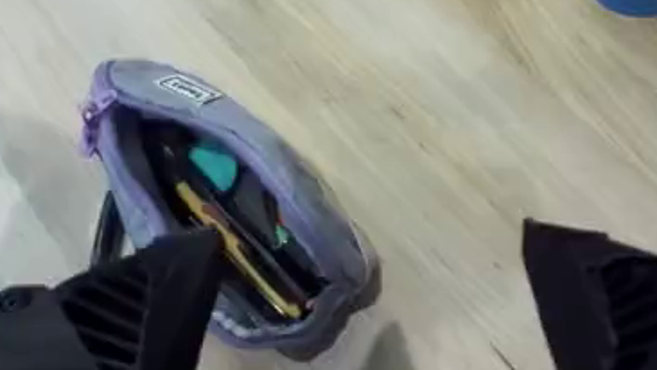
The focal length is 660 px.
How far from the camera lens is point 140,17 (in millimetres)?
518

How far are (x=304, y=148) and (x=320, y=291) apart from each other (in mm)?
115

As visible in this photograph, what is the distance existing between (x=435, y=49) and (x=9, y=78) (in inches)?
13.08

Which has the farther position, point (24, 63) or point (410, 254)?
point (24, 63)

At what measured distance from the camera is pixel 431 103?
43.4 centimetres

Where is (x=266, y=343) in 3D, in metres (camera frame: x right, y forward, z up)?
(-0.032, 0.349, -0.084)

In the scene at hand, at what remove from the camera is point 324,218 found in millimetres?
336

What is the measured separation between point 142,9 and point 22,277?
21.7cm

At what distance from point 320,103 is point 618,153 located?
0.646ft

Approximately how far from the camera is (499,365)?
0.371 m

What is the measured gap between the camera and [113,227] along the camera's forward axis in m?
0.457

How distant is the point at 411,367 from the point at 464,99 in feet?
0.574

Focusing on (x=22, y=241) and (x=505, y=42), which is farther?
(x=22, y=241)

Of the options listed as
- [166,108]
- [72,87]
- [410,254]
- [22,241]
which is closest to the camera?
[166,108]

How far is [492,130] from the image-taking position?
0.418m

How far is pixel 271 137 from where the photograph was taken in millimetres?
370

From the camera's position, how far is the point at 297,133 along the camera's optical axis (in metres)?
0.453

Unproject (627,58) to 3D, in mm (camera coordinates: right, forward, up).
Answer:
(192, 410, 81)

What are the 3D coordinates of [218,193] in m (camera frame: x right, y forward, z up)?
(-0.067, 0.408, -0.005)

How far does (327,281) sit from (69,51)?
30.5 centimetres

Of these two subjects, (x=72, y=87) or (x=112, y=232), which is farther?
(x=72, y=87)

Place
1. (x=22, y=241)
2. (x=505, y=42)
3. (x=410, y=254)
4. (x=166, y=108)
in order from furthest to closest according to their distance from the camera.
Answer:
(x=22, y=241)
(x=505, y=42)
(x=410, y=254)
(x=166, y=108)

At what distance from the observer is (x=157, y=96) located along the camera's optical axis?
0.389 m
